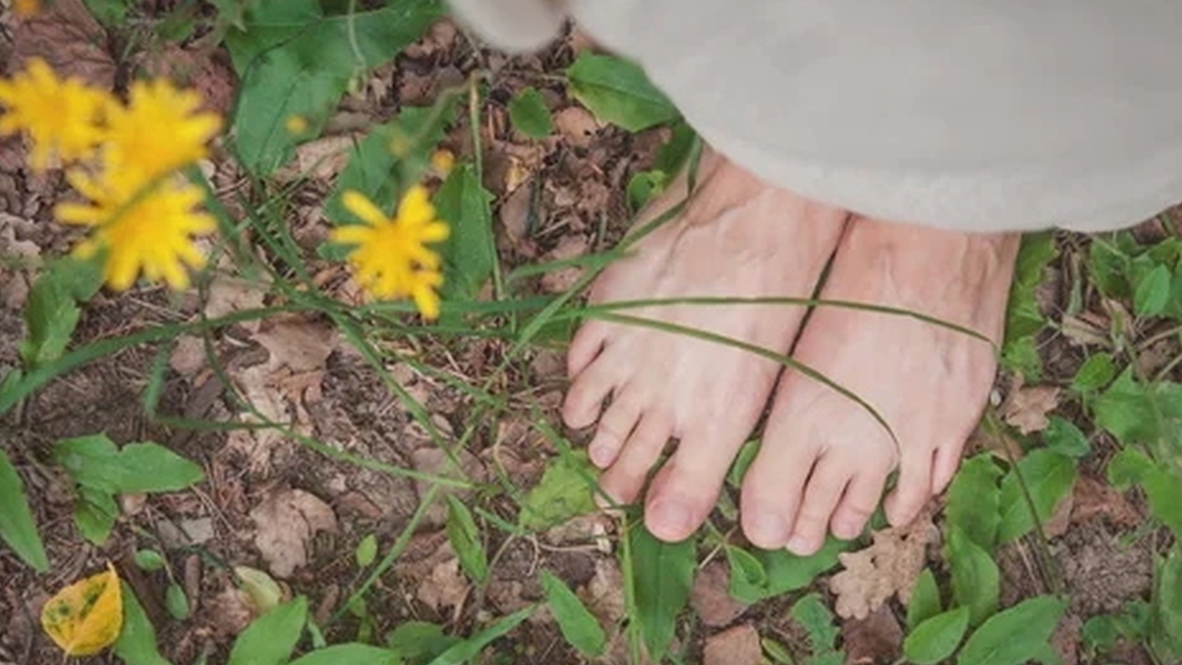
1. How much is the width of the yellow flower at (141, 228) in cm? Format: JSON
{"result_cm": 4.5}
